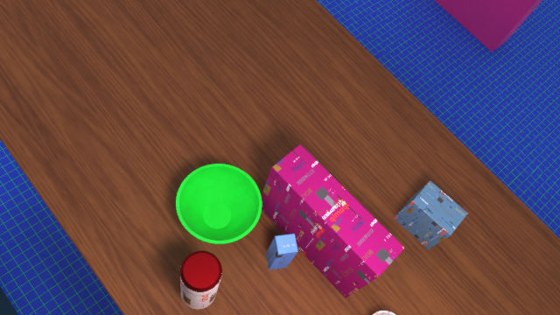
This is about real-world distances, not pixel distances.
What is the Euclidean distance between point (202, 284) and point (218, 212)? 0.20 m
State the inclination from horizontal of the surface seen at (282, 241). 1°
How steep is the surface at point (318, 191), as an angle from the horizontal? 0°
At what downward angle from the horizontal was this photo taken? 61°
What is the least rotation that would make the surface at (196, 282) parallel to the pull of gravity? 89°
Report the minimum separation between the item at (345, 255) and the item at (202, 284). 0.14 m
